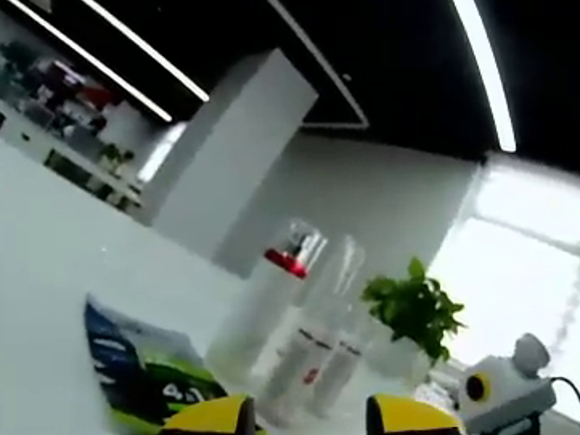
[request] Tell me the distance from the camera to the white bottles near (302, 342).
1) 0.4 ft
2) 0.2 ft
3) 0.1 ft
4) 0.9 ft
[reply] 4
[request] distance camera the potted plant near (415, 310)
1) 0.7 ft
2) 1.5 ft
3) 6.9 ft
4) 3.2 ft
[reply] 4
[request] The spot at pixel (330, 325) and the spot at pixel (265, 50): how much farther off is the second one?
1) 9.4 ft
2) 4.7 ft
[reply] 1
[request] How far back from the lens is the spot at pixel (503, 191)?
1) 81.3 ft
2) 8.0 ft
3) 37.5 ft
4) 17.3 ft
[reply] 2
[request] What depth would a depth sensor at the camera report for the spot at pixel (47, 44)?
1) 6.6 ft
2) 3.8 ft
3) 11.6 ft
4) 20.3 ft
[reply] 3
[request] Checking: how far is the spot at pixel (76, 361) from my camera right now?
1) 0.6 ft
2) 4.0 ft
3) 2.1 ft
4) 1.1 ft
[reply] 1
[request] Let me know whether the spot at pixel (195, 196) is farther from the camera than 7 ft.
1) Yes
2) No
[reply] 1
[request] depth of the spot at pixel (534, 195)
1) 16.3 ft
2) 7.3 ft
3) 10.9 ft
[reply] 2
